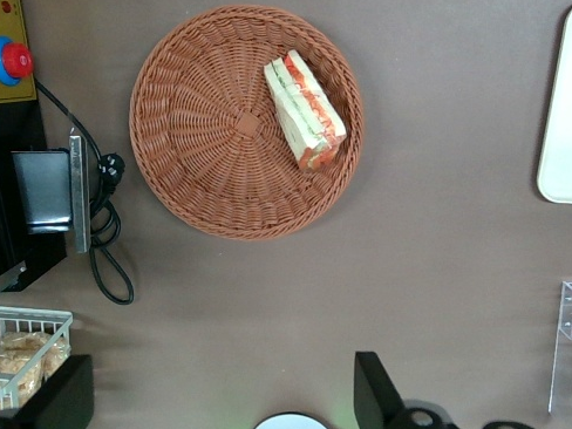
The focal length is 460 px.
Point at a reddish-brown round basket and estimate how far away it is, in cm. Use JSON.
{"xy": [216, 158], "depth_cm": 61.1}
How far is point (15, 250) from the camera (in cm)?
54.3
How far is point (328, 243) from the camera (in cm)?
64.7
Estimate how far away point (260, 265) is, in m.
0.659
